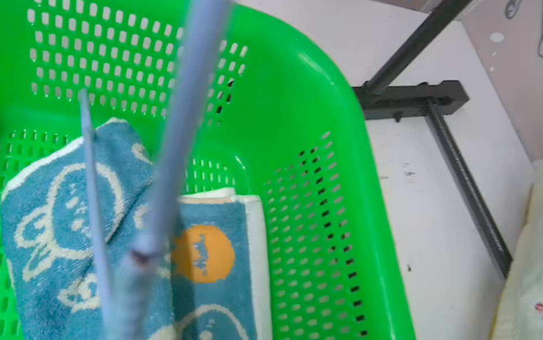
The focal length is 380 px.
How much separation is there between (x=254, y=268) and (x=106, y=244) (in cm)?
10.3

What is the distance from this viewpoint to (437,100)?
46.3cm

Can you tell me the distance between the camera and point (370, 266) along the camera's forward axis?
8.27 inches

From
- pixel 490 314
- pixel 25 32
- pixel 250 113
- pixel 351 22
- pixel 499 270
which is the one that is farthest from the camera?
pixel 351 22

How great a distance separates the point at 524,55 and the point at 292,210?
19.30 inches

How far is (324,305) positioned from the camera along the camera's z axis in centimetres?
22.6

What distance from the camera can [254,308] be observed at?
24.7 cm

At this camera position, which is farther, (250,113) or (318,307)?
(250,113)

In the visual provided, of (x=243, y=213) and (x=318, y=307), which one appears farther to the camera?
(x=243, y=213)

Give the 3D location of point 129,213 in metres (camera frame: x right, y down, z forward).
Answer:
(-0.081, 0.023, 0.208)

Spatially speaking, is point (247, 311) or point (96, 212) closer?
point (96, 212)

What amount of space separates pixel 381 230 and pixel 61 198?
0.180 metres

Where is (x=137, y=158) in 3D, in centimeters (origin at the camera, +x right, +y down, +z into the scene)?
(-8.5, -0.6, 23.3)

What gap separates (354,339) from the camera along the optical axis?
20.5 cm

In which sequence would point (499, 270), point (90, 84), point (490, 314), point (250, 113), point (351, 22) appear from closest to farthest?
point (90, 84)
point (250, 113)
point (490, 314)
point (499, 270)
point (351, 22)

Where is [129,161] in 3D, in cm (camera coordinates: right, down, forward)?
(-8.8, -0.4, 22.8)

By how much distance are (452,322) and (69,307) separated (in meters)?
0.315

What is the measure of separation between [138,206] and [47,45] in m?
0.107

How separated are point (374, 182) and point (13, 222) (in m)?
0.206

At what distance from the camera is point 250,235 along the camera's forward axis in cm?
26.4

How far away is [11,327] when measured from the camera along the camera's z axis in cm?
19.0

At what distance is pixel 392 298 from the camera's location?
0.202 m

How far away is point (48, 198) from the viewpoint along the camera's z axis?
0.204m
